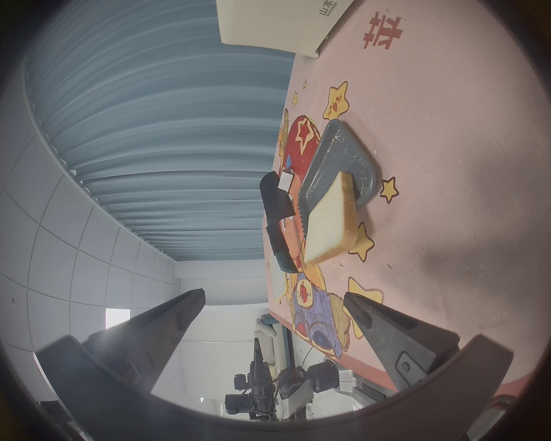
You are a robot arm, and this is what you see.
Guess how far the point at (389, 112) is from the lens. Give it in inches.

I'd estimate 3.3 in.

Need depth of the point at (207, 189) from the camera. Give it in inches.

Roughly 53.3 in.

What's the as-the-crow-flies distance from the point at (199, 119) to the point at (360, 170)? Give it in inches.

Somewhere around 40.9 in.

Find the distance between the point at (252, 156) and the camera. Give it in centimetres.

The depth is 112.6 cm.

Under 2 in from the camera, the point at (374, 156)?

No.

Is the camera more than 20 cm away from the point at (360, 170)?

No.

